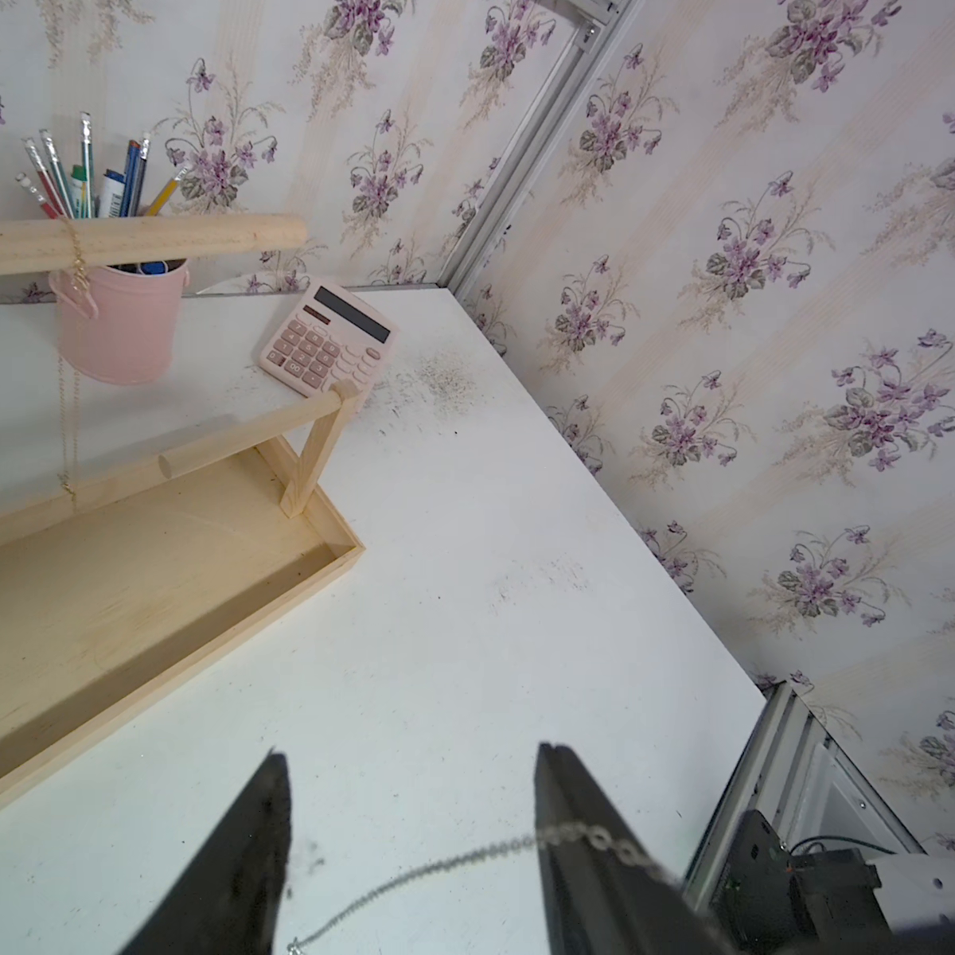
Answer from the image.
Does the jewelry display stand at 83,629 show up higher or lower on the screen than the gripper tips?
higher
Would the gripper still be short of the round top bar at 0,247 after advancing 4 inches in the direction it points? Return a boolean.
true
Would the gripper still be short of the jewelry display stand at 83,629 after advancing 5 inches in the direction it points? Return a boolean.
true
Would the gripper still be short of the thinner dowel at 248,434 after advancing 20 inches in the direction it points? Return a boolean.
false
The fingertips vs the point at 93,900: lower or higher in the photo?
higher
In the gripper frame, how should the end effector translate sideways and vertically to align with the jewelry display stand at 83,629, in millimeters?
left by 227 millimeters, down by 163 millimeters
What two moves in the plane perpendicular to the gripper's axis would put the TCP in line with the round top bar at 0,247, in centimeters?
left by 15.7 centimeters, up by 6.8 centimeters
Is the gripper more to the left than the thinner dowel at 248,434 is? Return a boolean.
false
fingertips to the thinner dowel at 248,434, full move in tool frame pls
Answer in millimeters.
left by 108 millimeters, down by 43 millimeters, forward by 242 millimeters
